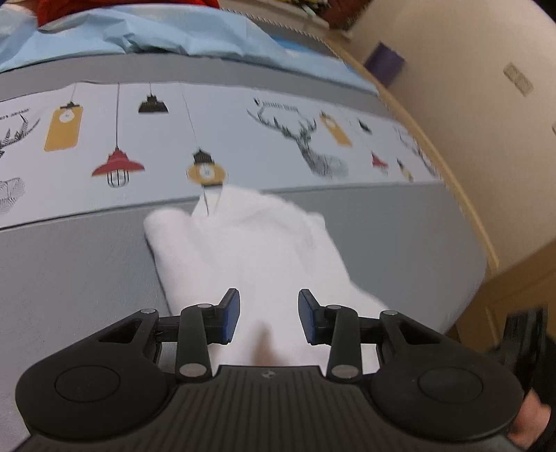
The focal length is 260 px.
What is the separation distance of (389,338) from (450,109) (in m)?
1.50

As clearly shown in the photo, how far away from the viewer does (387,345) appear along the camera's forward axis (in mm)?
76

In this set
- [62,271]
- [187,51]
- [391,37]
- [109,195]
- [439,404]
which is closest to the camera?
[439,404]

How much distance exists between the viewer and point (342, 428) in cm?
4.1

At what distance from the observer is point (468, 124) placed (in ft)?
3.17

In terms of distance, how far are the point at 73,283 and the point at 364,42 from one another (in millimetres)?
1731

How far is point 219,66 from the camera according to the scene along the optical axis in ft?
1.87

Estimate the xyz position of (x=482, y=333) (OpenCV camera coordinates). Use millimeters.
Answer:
(1067, 509, 913)

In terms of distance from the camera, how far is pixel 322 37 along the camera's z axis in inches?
47.34

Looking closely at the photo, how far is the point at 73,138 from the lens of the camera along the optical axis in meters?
0.30

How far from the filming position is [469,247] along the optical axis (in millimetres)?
678

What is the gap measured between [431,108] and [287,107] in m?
1.08

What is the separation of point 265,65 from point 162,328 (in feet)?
2.63

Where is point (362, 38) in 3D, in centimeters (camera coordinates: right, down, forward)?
(55.4, -117.9, 117.9)

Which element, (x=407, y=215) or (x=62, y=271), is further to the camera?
(x=407, y=215)

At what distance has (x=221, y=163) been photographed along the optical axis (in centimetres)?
40.1

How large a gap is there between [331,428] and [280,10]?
1.53 metres

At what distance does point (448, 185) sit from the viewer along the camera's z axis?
83.1 centimetres

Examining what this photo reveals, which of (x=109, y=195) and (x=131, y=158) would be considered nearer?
(x=109, y=195)

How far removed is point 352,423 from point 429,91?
160.1 cm

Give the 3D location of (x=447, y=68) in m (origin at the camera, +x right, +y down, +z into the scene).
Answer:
(0.965, -0.899, 0.959)

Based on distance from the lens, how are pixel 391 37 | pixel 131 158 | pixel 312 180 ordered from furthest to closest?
pixel 391 37, pixel 312 180, pixel 131 158

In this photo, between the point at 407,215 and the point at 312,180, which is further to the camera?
the point at 407,215
